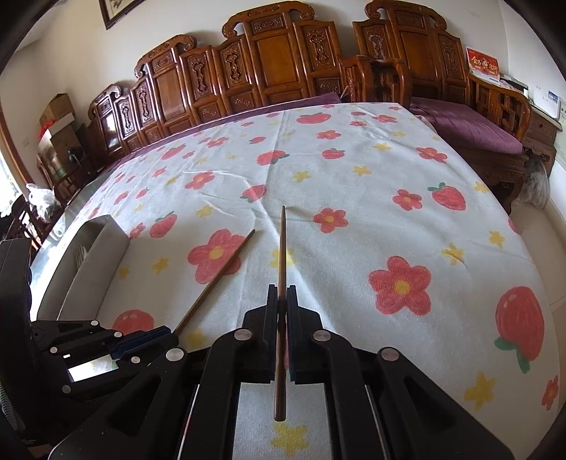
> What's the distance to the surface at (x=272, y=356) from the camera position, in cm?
About 7.1 centimeters
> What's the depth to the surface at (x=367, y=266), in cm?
About 17.2 centimeters
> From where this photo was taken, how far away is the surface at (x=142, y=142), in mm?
About 1245 millimeters
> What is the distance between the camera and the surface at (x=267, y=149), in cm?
About 36.2 centimeters
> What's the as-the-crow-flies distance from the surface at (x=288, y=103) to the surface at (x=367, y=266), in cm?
About 106.8 centimeters
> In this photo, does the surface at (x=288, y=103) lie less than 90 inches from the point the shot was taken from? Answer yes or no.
Yes
